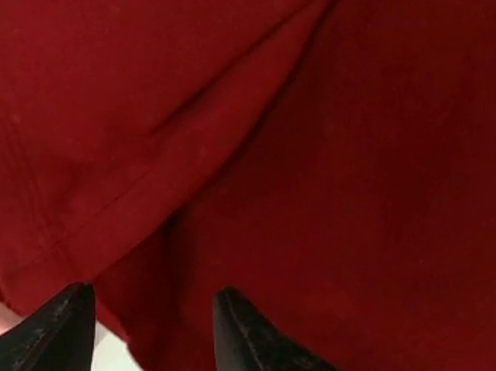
The sideways correction needed to align the end effector with the red cloth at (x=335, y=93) is 5 centimetres right.
Along the gripper's pointing direction, the red cloth lies ahead of the fingertips by 4 centimetres.
